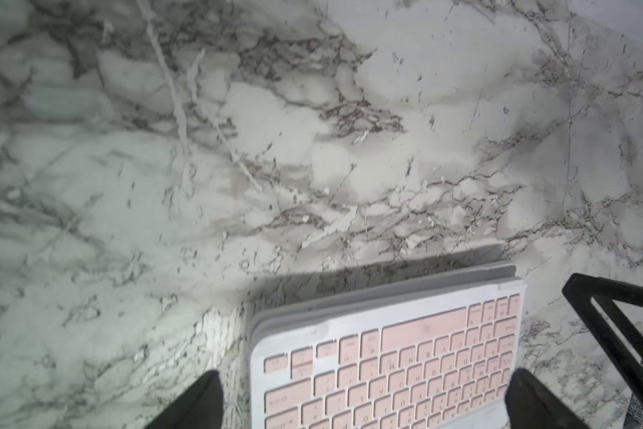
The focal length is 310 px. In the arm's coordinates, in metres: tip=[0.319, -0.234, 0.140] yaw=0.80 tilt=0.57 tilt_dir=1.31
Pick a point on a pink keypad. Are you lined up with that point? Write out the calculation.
Pink keypad: at (392, 384)
Where the gripper would land: (264, 254)
Error right in the picture ≈ 0.085 m
Error up in the picture ≈ -0.107 m
Picture right, in the arm's axes = (cos(yaw), sin(yaw)) = (cos(0.80), sin(0.80)) = (0.697, 0.717)
Picture up, in the arm's axes = (-sin(yaw), cos(yaw)) = (-0.717, 0.697)
Move = error right × picture right + error up × picture up = 0.085 × (0.697, 0.717) + (-0.107) × (-0.717, 0.697) = (0.136, -0.014) m
Target = tip + move = (0.319, -0.234) + (0.136, -0.014) = (0.455, -0.248) m
Length of the move = √(0.136² + (-0.014)²) = 0.137 m
Lined up (within 0.02 m)? 0.137 ≥ 0.02, so no
